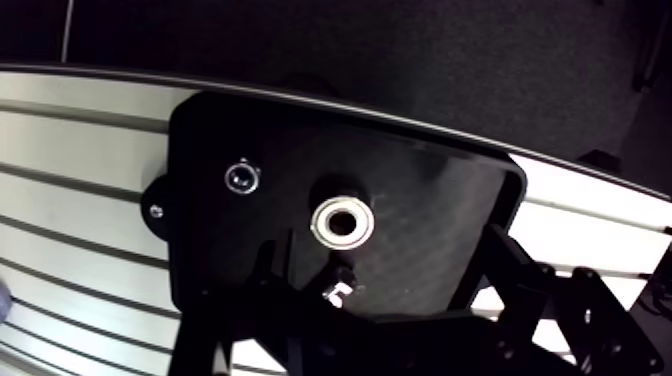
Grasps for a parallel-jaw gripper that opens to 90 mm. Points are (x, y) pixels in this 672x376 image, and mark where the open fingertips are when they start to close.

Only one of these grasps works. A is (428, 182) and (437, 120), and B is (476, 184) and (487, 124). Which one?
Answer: B

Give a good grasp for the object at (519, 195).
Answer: [[471, 210], [534, 128]]

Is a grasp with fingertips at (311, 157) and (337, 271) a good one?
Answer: No

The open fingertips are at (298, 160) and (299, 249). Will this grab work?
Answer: No

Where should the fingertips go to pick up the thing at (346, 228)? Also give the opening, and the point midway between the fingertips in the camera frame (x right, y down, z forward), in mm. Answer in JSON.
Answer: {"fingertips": [[293, 220], [390, 212]], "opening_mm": 55, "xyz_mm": [12, 14, 218]}

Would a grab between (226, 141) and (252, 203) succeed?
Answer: Yes

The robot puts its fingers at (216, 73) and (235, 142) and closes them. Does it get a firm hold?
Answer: No

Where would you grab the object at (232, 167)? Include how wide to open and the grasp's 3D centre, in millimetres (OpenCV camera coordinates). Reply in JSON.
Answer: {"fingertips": [[223, 136], [265, 205]], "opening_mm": 46, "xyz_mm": [-41, -11, 206]}

